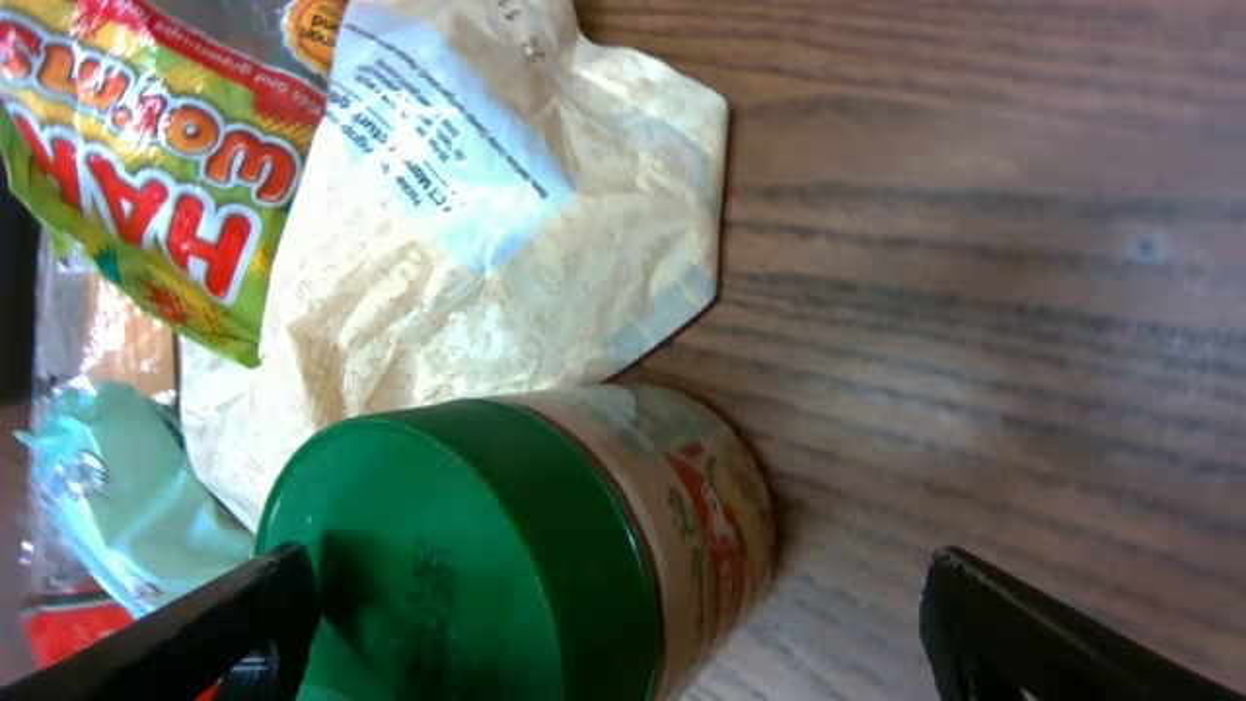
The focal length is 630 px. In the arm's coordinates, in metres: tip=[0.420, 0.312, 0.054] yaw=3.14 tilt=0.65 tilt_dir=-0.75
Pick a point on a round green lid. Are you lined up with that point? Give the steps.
Round green lid: at (452, 509)
Going straight down, the gripper lands at: (616, 579)
Offset right in the image ≈ -0.015 m
Offset up in the image ≈ 0.013 m
Image right, in the arm's axes = (cos(yaw), sin(yaw)) = (cos(3.14), sin(3.14)) = (-1.000, 0.002)
Image up, in the arm's axes = (-sin(yaw), cos(yaw)) = (-0.002, -1.000)
Move = offset right * image right + offset up * image up = -0.015 * (-1.000, 0.002) + 0.013 * (-0.002, -1.000) = (0.015, -0.013) m
New position = tip + move = (0.420, 0.312) + (0.015, -0.013) = (0.435, 0.299) m
Length of the move = sqrt(0.015^2 + (-0.013)^2) = 0.01985 m
Lined up (within 0.02 m)? 0.01985 < 0.02, so yes
